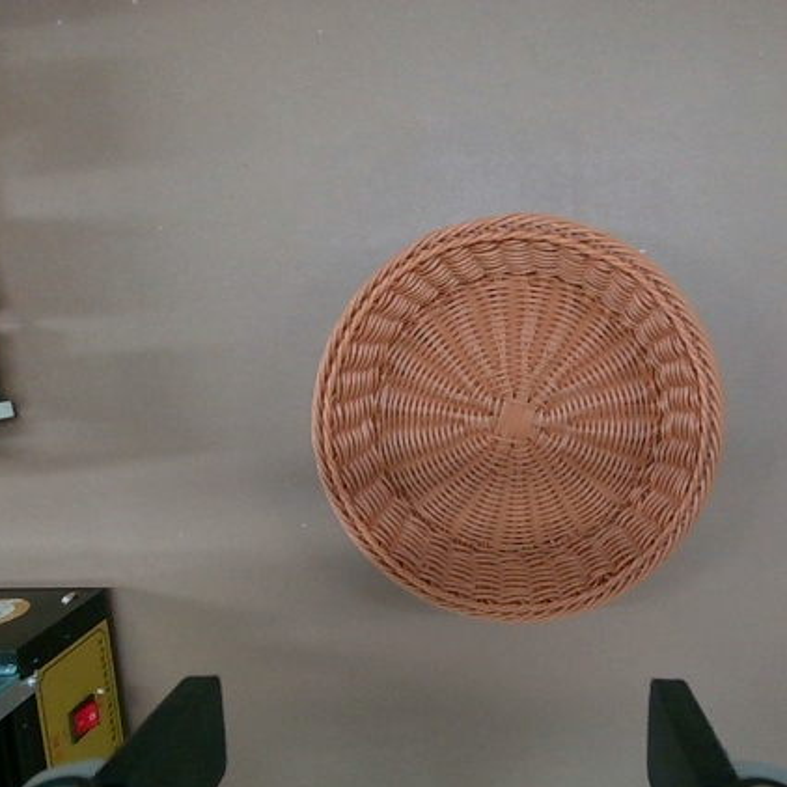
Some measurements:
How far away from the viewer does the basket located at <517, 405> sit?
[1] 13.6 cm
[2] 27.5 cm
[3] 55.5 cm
3
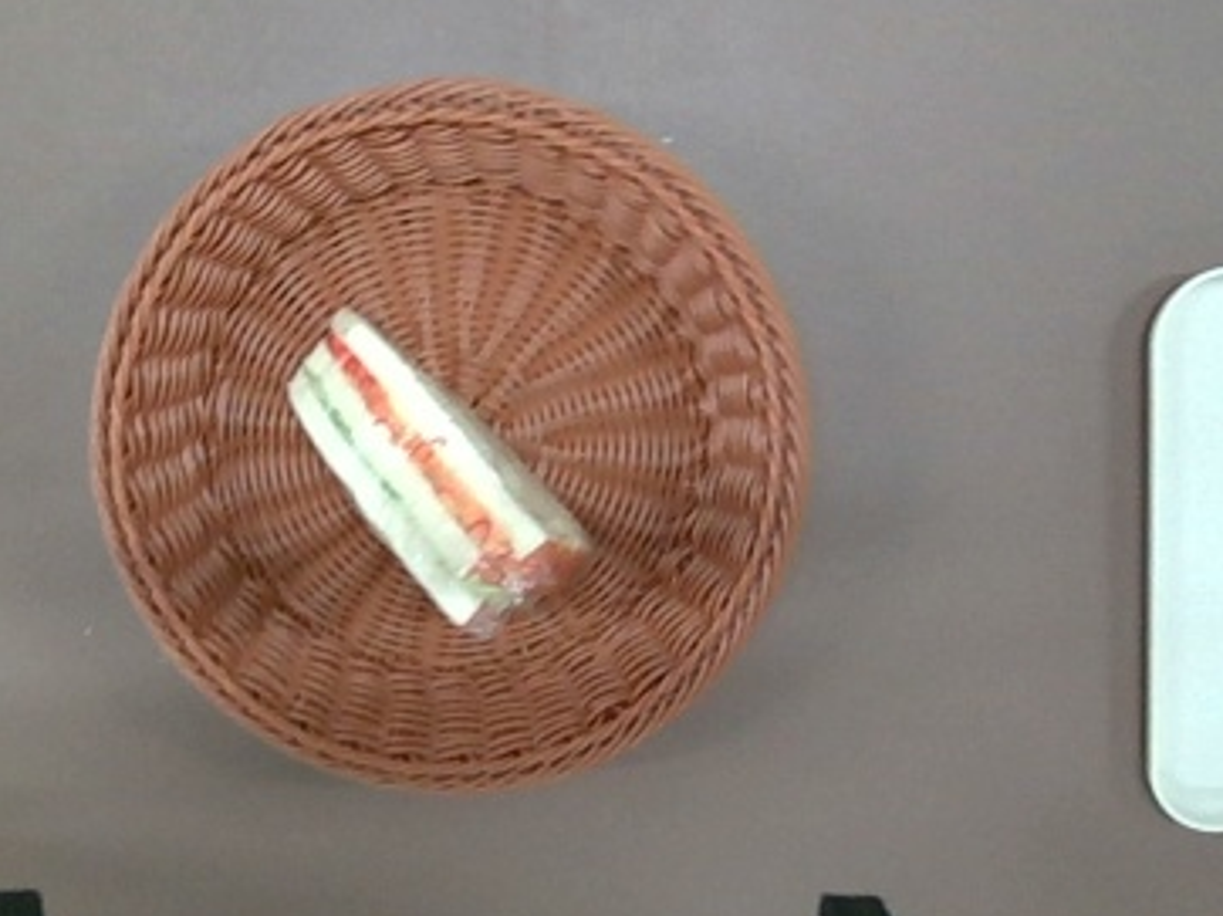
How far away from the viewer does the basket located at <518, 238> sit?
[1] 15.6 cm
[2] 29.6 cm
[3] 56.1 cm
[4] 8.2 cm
3
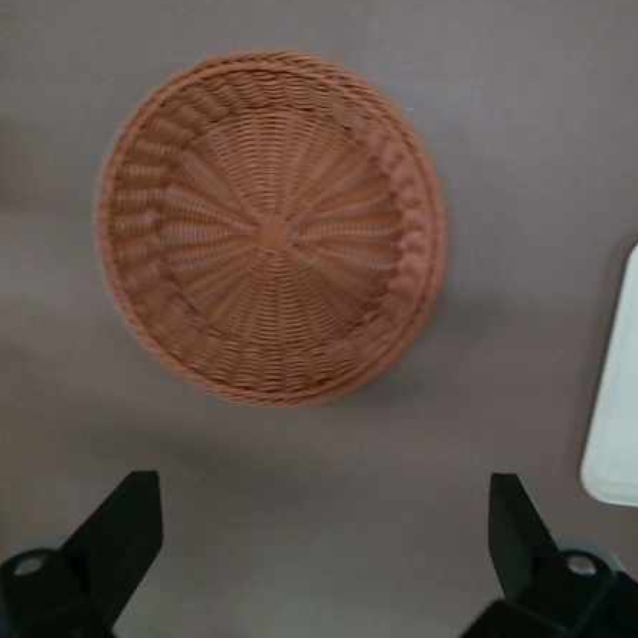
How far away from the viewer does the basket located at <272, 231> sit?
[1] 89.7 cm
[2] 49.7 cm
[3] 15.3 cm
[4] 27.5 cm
2
